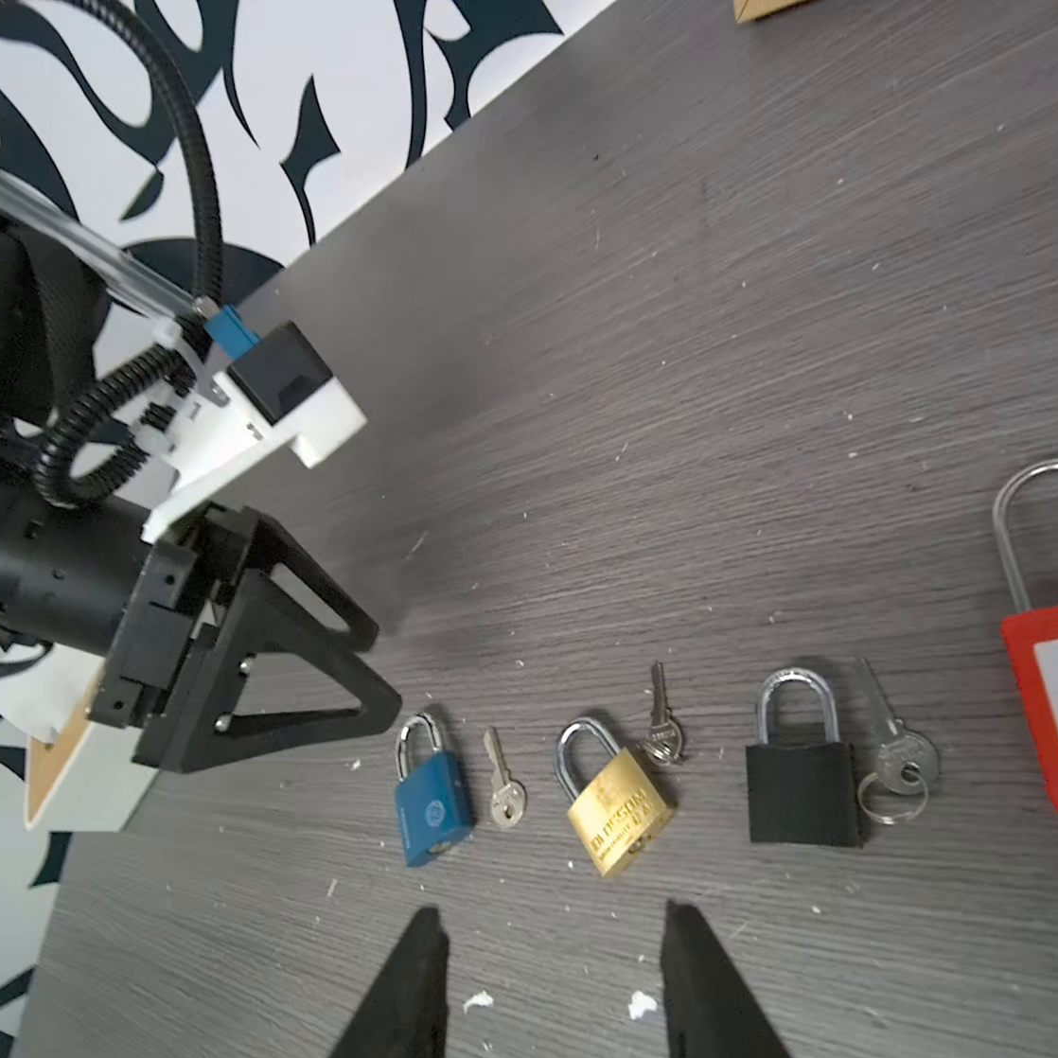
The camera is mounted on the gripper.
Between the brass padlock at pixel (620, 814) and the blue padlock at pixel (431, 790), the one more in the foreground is the brass padlock.
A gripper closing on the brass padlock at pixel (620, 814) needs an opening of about 3.4 centimetres.
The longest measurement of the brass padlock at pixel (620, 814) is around 5.4 centimetres.
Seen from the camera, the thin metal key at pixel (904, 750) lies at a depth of 18.6 centimetres.
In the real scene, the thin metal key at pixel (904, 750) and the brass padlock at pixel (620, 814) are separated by 9.5 centimetres, point to point.
